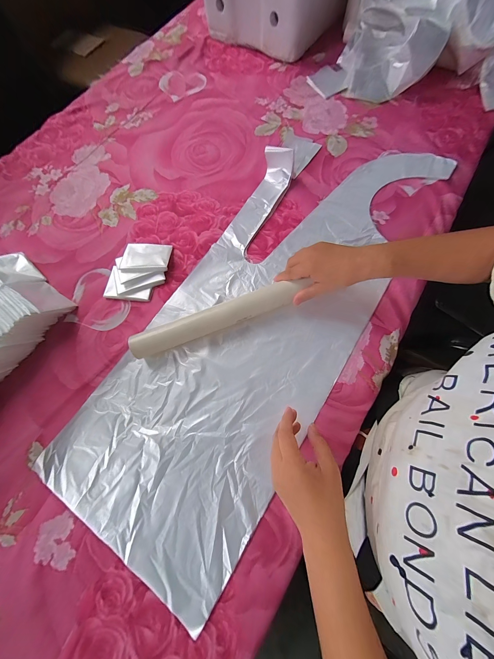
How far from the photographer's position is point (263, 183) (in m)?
0.492

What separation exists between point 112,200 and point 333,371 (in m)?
0.554

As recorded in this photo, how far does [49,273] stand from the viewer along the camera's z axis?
1.467 ft

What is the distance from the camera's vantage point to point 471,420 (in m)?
0.205

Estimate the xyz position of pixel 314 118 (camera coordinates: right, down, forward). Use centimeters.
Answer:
(15.4, -48.1, 54.2)

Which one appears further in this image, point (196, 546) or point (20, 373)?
point (20, 373)

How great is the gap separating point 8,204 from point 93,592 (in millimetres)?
708

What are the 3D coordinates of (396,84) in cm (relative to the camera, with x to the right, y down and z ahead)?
(32.9, -53.8, 52.1)

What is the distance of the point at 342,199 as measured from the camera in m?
0.467

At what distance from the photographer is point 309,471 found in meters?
0.249

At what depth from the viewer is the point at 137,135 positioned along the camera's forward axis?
56.3 centimetres

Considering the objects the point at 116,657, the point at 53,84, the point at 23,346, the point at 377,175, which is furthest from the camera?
the point at 53,84

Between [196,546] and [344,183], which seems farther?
[344,183]

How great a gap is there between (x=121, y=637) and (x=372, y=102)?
3.303 ft

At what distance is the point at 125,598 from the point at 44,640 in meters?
0.101

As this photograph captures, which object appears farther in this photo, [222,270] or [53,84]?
[53,84]

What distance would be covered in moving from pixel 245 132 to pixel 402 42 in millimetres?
375

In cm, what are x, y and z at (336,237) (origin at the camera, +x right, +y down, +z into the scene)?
(16.7, -17.1, 44.3)

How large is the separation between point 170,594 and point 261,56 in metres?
1.085

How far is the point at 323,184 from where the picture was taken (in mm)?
484

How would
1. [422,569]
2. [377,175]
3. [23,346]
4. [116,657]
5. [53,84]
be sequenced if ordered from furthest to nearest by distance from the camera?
[53,84] → [377,175] → [23,346] → [116,657] → [422,569]

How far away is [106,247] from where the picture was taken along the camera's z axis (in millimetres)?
464

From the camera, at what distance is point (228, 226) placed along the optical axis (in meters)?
0.463
